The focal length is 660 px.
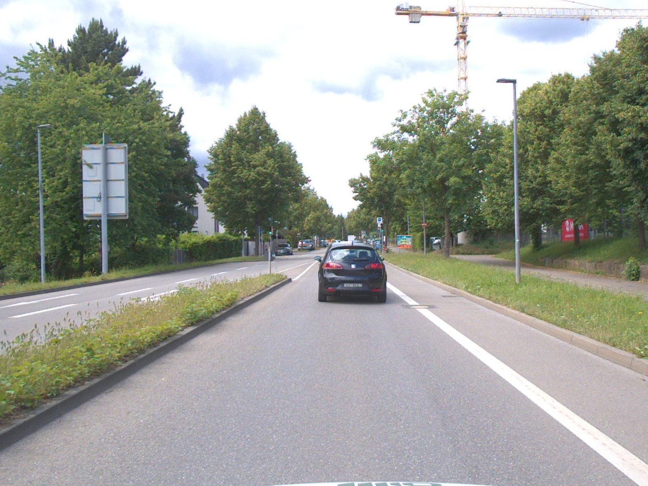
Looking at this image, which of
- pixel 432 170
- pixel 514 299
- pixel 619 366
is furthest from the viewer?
pixel 432 170

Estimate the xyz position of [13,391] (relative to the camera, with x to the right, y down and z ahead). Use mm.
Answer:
(-2408, 1100, 5237)

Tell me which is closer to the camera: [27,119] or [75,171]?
[75,171]

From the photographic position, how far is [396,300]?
683 inches

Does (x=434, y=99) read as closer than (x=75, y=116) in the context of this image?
No

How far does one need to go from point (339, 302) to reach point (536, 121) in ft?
84.3

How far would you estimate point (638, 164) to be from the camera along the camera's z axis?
21336 millimetres

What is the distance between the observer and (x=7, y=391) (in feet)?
18.3

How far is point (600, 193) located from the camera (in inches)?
1112

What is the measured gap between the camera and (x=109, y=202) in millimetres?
32673

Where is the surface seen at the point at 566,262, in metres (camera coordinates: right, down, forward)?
(13.76, 1.04, 36.65)

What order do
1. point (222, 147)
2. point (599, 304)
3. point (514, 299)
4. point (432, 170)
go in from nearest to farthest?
point (599, 304), point (514, 299), point (432, 170), point (222, 147)

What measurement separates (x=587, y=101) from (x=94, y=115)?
25.6 m

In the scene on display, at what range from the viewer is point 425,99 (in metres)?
44.5

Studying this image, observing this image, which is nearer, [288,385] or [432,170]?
[288,385]

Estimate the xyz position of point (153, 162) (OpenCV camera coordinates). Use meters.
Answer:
(-10.24, -4.61, 40.07)

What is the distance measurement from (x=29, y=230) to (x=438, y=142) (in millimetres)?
24774

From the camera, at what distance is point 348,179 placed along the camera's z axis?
74840mm

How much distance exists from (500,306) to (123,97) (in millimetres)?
34375

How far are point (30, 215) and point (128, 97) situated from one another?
10896mm

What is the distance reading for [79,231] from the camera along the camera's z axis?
36.7 m

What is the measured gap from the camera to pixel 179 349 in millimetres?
9329

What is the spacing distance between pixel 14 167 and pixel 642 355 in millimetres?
34244
